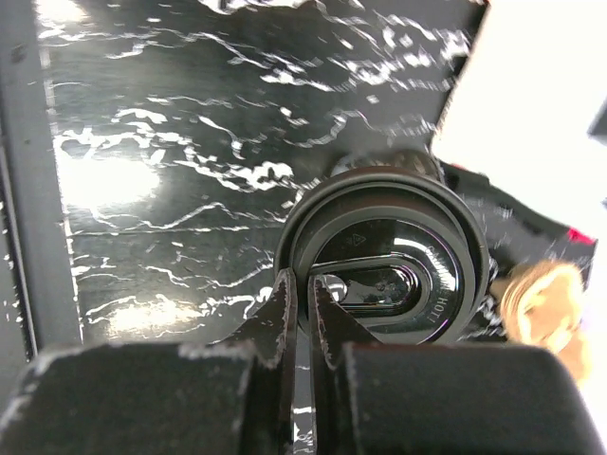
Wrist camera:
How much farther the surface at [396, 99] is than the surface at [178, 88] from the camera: 73 millimetres.
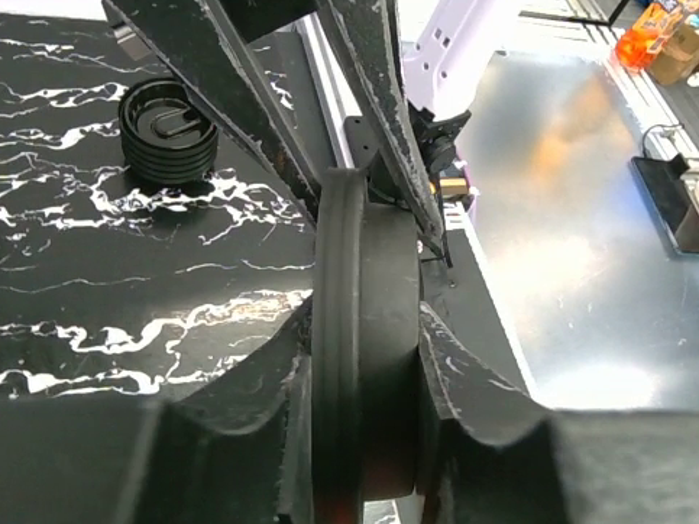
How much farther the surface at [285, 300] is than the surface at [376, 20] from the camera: 416 millimetres.
